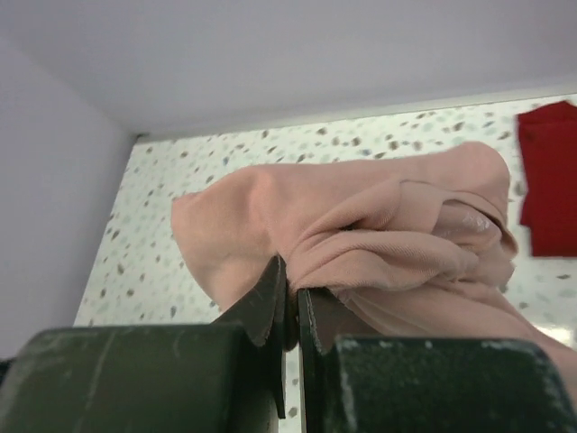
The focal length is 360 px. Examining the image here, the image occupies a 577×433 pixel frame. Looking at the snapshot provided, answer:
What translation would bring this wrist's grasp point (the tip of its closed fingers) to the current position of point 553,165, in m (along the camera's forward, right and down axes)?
(0.354, 0.371, -0.099)

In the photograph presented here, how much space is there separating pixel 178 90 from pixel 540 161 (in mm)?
672

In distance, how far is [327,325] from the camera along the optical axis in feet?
0.26

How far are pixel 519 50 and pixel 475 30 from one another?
0.269 ft

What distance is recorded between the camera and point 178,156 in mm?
833

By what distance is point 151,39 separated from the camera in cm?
62.2

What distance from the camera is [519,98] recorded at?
58.9 centimetres

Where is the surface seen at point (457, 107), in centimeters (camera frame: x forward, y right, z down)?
(62.2, 28.6, -20.2)

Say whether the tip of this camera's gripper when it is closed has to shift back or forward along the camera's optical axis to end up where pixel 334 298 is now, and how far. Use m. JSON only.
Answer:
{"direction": "back", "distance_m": 0.050}

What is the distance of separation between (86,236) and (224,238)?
2.705ft

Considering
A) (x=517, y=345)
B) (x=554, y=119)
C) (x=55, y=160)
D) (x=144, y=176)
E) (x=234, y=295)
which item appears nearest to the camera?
(x=517, y=345)

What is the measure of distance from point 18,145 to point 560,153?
0.95 m

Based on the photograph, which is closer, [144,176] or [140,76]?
[140,76]

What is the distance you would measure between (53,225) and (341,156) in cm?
62.3

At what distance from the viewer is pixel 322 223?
0.12m

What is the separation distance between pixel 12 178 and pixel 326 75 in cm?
63.5

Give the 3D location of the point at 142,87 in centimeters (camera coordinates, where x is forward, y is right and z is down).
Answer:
(74.8, -32.5, -28.5)

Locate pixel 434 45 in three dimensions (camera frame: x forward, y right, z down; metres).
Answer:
(0.552, 0.217, -0.277)

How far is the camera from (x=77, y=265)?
2.616 ft

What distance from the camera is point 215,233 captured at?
0.14 m

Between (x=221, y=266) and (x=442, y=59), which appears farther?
(x=442, y=59)

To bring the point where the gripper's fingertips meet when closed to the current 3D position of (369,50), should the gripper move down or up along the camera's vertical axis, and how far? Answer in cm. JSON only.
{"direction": "up", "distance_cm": 29.8}

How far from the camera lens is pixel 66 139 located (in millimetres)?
778

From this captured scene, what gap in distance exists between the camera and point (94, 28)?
0.62 metres

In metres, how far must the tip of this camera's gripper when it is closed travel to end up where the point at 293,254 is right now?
0.03

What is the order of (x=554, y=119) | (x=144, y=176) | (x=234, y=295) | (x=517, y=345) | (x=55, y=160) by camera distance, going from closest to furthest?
(x=517, y=345), (x=234, y=295), (x=554, y=119), (x=55, y=160), (x=144, y=176)

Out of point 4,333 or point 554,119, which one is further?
point 4,333
